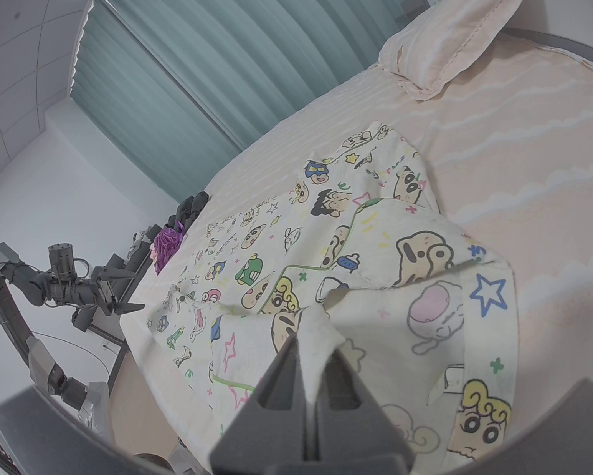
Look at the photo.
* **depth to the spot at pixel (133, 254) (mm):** 2093
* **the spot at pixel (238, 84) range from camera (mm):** 1302
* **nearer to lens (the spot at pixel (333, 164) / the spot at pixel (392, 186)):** spot at pixel (392, 186)
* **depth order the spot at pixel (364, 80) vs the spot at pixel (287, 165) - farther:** spot at pixel (364, 80)
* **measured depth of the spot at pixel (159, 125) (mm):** 1666
